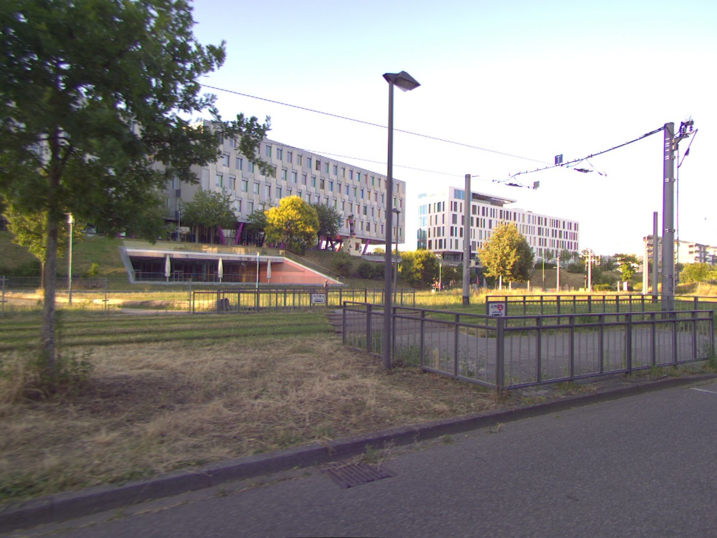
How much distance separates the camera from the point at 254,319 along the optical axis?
11946 millimetres

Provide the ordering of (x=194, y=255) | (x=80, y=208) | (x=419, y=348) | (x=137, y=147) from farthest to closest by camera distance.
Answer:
(x=194, y=255) → (x=419, y=348) → (x=80, y=208) → (x=137, y=147)

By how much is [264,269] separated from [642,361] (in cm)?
6471

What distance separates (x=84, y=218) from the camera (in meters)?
5.90

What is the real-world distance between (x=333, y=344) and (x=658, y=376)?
5161mm

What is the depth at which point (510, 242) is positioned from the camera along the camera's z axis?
61543 mm

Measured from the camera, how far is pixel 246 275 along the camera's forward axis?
6951 centimetres

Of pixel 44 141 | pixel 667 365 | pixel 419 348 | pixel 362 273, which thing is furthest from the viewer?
pixel 362 273

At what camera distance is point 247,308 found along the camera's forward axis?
15991 mm

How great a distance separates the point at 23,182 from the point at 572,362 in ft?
26.7

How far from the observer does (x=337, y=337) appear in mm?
9227

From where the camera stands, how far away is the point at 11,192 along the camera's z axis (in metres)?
5.25

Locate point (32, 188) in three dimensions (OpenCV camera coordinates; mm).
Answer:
(-3541, -833, 4635)

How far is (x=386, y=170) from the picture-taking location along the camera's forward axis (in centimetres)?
693

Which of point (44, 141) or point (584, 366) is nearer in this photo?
point (44, 141)

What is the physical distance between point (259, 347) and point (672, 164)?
14.5 metres

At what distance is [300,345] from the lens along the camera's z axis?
8249 mm

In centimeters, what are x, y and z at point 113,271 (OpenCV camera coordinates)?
(-2716, 32, 4773)

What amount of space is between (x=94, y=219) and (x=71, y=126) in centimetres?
201

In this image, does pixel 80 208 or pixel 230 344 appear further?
pixel 230 344

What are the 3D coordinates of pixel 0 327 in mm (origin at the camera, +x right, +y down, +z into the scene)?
(-8102, 1271, 9603)

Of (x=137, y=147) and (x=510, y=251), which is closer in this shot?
(x=137, y=147)

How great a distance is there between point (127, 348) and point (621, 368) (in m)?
7.95
